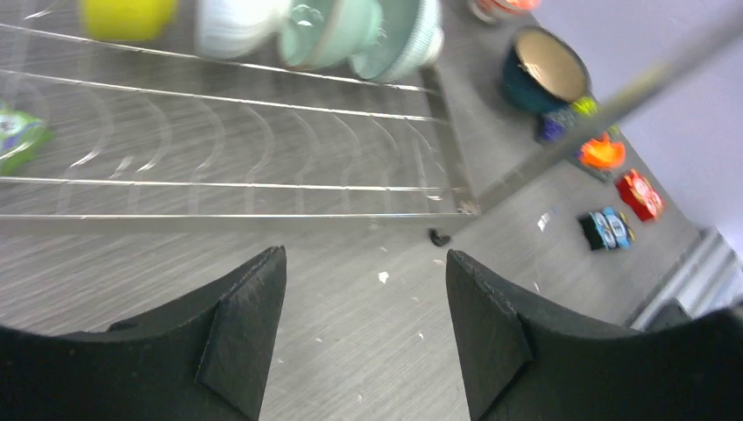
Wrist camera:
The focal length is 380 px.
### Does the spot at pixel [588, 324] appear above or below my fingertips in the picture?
below

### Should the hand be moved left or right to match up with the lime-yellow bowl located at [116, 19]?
left

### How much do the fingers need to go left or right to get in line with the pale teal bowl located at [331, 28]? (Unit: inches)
left: 1.2 inches

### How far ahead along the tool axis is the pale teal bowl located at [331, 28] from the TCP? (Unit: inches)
9.7 inches

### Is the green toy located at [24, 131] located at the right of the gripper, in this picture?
no

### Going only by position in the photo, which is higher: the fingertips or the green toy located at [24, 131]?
the green toy located at [24, 131]

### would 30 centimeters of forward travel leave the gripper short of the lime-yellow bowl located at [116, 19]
no

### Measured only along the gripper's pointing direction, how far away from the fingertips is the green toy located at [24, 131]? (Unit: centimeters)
13.9 centimeters

